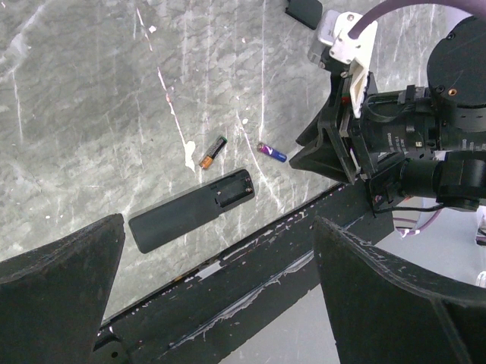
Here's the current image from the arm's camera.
how much to nudge the hand left or right for the purple battery at (263, 147)
Give it in m.
Answer: About 0.045 m to the right.
How far must I push the gripper forward so the fingertips line up with the purple battery at (263, 147)? Give it in m.
Answer: Estimated 0.213 m.
